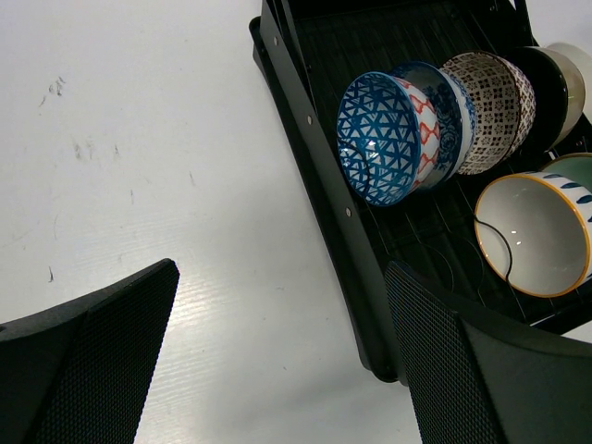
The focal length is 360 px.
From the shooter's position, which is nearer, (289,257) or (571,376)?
(571,376)

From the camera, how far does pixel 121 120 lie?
40.4 centimetres

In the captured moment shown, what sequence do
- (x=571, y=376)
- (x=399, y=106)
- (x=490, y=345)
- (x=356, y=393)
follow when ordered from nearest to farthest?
(x=571, y=376)
(x=490, y=345)
(x=399, y=106)
(x=356, y=393)

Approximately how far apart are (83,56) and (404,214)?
16.19 inches

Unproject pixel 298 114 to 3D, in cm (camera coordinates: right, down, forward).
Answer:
(0.4, -11.0, 36.1)

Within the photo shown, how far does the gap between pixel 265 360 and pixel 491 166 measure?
11.15 inches

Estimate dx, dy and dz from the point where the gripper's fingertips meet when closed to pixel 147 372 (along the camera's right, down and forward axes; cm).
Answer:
(-4.4, 3.2, -2.9)

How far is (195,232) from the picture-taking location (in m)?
0.379

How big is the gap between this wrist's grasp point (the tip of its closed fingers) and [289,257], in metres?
0.237

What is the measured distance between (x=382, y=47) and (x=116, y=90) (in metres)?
0.324

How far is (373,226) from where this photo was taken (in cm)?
37.7

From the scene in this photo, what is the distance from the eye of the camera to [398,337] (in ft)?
0.439

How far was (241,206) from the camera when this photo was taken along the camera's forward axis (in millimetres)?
395

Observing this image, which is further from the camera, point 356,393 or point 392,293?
point 356,393

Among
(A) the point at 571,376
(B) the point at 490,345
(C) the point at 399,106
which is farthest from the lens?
(C) the point at 399,106

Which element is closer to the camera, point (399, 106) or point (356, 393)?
point (399, 106)

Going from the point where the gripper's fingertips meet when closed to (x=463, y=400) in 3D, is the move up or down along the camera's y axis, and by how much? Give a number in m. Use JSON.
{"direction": "down", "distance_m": 0.022}

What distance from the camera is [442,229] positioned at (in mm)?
387

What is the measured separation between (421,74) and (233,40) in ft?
0.862

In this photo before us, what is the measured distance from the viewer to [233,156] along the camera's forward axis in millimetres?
411

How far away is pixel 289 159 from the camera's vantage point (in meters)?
0.419

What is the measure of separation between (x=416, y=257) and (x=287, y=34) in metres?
0.254

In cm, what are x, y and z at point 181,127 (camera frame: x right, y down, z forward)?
(-12.9, -11.1, 41.2)

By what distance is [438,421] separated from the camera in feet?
0.312

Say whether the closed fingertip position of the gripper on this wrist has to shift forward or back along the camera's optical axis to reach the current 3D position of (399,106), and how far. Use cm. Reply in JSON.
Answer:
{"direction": "forward", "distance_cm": 15.5}

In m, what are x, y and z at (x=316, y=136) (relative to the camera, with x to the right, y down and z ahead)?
(0.020, -0.080, 0.331)
